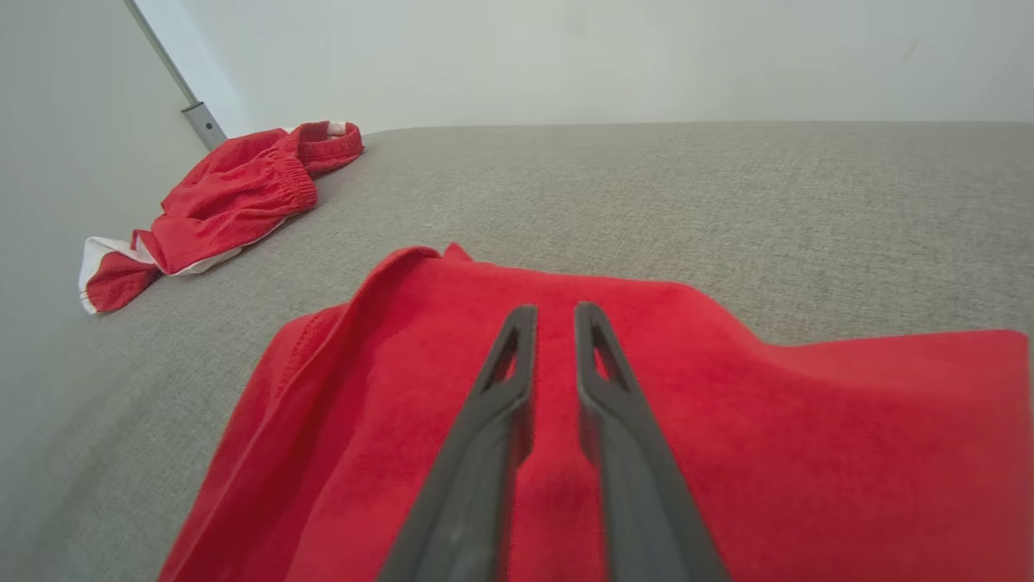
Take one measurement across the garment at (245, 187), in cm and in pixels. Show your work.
True span ≈ 24.9 cm
Edges: (80, 292), (348, 123)
Apparent span = √((348 - 80)² + (292 - 123)²) = 317 px
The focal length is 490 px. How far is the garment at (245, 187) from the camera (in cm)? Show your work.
Depth = focal length · true span / apparent span = 490 · 24.9 / 317 = 38.5 cm
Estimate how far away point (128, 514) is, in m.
0.197
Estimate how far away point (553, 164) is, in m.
0.332
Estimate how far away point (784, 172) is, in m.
0.261
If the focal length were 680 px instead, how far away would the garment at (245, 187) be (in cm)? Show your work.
Depth = focal length · true span / apparent span = 680 · 24.9 / 317 = 53.4 cm
